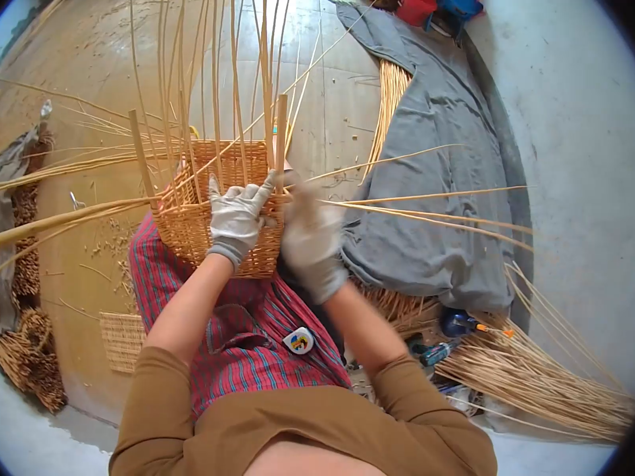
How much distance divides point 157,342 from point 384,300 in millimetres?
798

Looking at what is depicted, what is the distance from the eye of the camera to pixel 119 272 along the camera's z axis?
0.697 m

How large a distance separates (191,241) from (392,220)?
612mm

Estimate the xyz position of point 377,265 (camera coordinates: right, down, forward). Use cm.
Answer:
(19.3, 8.6, 76.2)

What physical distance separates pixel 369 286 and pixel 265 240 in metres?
0.398

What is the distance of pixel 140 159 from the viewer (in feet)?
1.099

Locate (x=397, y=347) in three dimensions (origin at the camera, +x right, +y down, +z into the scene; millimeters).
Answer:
(132, 176, 354)

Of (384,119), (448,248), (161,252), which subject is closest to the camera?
(161,252)

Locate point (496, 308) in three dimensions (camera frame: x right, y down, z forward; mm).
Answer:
(827, 319, 866)

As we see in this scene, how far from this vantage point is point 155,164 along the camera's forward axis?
28.87 inches

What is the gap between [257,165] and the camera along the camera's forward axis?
30.05 inches

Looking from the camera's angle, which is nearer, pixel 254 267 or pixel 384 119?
pixel 254 267

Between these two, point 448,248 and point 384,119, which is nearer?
point 448,248

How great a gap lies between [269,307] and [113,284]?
2.335 feet

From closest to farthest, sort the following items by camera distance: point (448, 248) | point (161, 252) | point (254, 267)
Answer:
1. point (161, 252)
2. point (254, 267)
3. point (448, 248)

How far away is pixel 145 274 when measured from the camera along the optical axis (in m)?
0.412

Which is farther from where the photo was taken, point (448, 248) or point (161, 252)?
point (448, 248)

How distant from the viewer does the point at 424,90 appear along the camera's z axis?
2.938 ft

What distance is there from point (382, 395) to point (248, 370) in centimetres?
23.8

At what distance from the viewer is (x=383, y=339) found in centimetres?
35.4

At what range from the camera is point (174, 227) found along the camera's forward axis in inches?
17.92

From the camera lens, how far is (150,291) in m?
0.412

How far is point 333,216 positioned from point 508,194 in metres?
1.103
